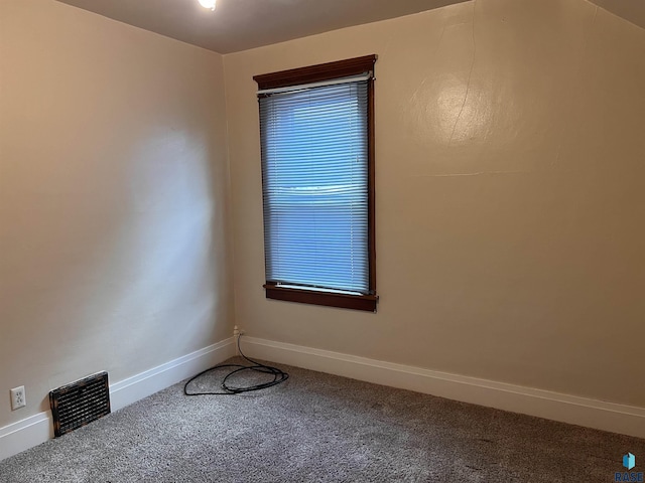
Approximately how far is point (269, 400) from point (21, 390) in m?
1.37

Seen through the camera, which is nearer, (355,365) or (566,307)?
(566,307)

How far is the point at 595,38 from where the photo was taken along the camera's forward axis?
91.9 inches

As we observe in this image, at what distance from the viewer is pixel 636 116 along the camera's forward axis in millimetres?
2277

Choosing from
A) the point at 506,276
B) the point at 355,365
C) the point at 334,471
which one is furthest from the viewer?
the point at 355,365

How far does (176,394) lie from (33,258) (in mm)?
1260

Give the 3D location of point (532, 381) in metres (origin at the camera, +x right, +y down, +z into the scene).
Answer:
(1.22, 0.82, 2.65)

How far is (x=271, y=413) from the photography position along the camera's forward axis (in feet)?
9.04

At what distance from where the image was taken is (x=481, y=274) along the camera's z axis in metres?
2.73

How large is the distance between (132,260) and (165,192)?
519 mm

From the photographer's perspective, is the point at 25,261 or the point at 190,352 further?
the point at 190,352

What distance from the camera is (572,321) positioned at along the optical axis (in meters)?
2.51

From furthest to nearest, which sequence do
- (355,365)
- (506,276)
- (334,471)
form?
(355,365) → (506,276) → (334,471)

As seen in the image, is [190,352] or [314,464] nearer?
[314,464]

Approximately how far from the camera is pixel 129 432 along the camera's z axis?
257 centimetres

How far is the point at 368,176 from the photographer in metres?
3.02

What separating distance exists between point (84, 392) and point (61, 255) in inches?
32.1

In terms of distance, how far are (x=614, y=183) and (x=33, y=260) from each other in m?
3.07

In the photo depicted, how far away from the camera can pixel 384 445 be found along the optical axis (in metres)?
2.37

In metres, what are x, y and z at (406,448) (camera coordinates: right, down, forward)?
(0.43, 1.06, 2.33)

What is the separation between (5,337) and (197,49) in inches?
88.4

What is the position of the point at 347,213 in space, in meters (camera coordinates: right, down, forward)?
(0.17, -0.19, 3.13)

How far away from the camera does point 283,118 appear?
3320mm
